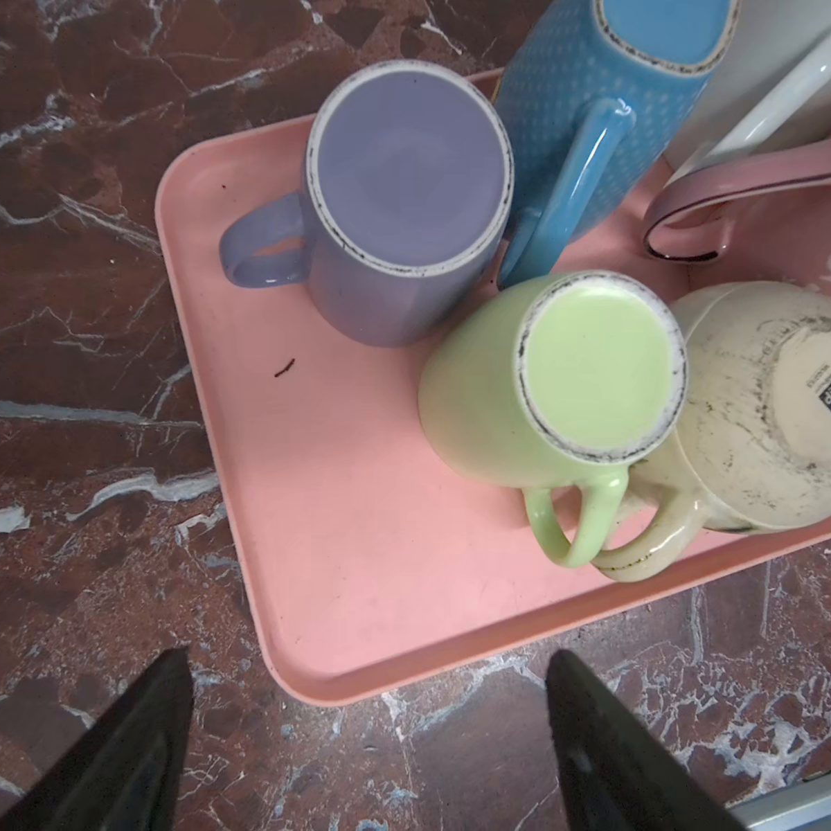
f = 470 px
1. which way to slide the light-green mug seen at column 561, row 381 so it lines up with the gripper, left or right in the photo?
Left
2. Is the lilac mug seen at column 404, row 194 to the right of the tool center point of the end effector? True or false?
True
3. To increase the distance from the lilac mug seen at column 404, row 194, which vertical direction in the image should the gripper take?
Down
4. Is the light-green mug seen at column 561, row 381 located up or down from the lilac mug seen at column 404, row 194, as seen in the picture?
Down
